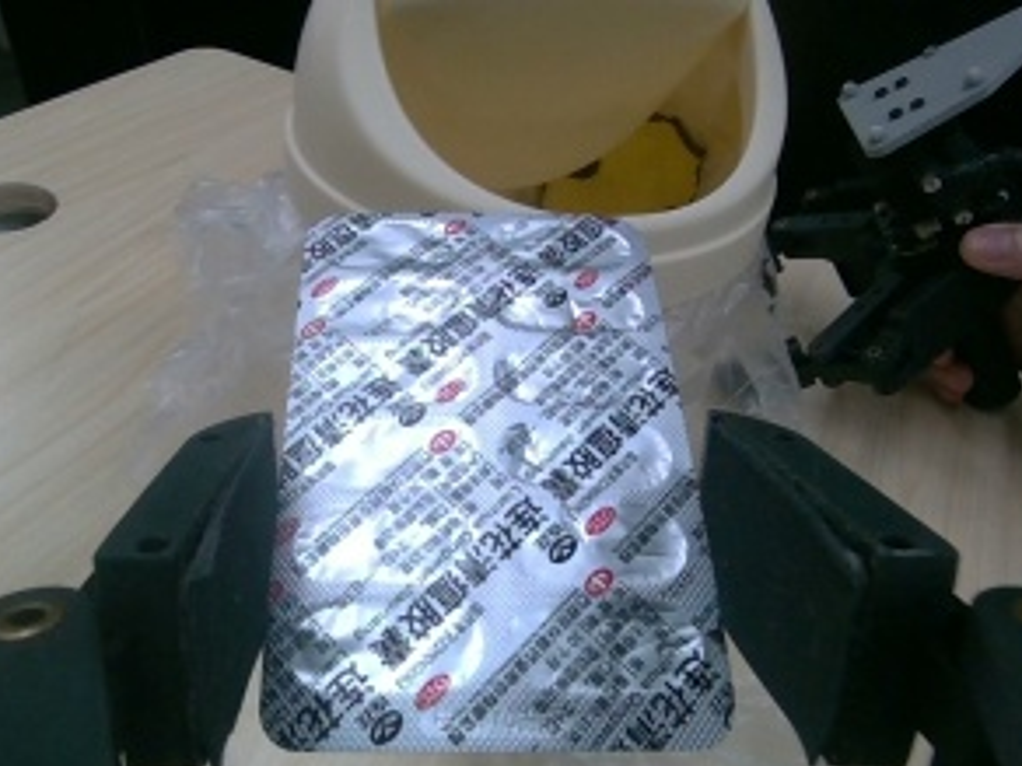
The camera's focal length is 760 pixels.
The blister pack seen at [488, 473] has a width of 54 millimeters.
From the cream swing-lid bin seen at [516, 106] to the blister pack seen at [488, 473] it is 146 millimeters.
